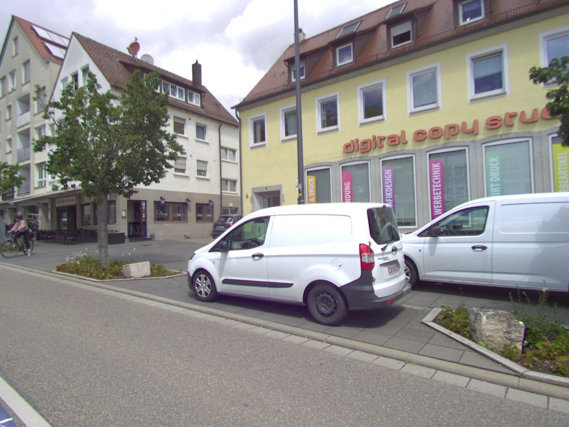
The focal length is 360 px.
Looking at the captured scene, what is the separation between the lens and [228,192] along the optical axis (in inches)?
1093

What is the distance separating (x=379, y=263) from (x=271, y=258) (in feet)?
5.23

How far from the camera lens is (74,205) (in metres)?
22.8

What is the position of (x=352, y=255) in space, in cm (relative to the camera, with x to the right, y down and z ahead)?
(90, 54, 482)

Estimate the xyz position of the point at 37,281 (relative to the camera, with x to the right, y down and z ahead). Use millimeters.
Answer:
(-6254, 1683, 8603)

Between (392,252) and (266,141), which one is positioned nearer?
(392,252)

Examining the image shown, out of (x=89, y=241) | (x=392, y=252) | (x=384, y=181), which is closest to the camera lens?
(x=392, y=252)

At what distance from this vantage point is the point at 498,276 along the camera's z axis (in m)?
6.27

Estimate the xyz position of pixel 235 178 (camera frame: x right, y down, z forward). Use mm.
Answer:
(-3968, -2728, 28353)

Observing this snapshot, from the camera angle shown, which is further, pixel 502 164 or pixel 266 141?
pixel 266 141

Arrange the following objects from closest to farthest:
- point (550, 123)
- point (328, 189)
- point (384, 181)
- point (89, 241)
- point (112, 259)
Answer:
point (112, 259)
point (550, 123)
point (384, 181)
point (328, 189)
point (89, 241)

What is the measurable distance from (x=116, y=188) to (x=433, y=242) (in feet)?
27.4

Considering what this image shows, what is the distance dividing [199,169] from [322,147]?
1189cm

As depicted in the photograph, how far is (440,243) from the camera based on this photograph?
22.3 ft

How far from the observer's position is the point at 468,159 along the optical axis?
13.0 m

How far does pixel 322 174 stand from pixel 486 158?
6.37m

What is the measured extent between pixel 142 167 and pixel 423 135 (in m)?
10.1

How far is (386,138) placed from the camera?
14.6m

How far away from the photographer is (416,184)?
13965 mm

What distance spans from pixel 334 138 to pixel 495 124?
595 cm

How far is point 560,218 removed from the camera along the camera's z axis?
589 centimetres

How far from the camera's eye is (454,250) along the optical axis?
6644 millimetres

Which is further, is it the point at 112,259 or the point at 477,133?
the point at 477,133
